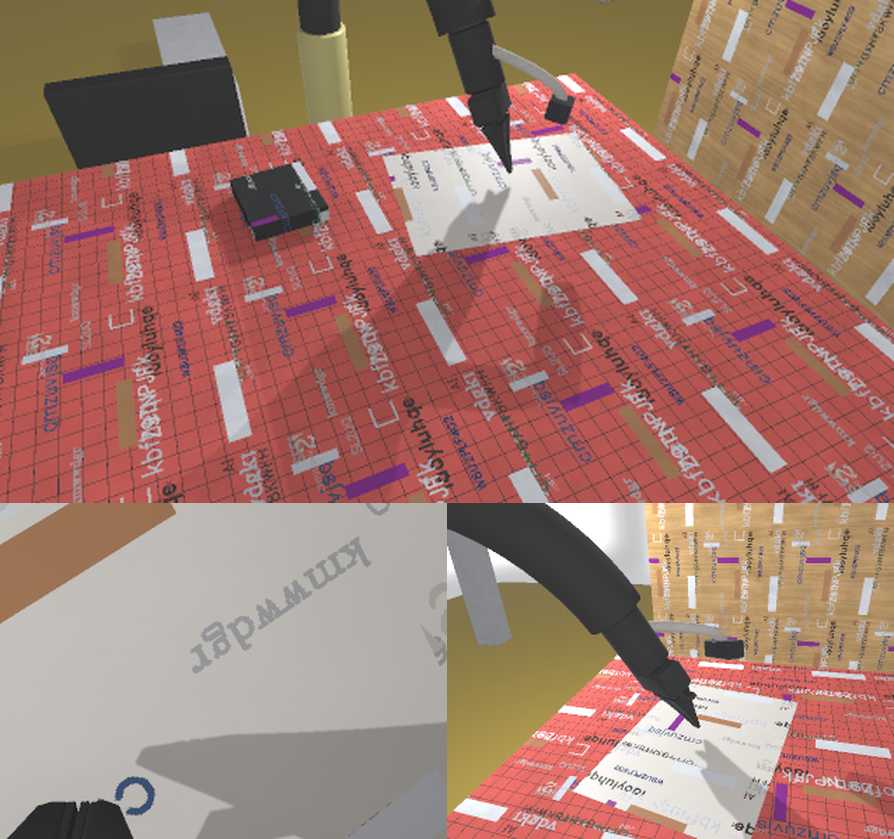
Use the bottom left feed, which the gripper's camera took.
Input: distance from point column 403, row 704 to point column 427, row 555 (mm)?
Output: ~40 mm
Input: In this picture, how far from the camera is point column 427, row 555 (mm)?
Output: ~125 mm
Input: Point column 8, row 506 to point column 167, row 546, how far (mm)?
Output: ~34 mm
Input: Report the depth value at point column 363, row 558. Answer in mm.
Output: ~119 mm
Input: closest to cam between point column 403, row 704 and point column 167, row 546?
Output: point column 167, row 546
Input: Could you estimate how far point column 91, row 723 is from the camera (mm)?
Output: ~107 mm
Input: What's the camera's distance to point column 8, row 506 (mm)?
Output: ~92 mm
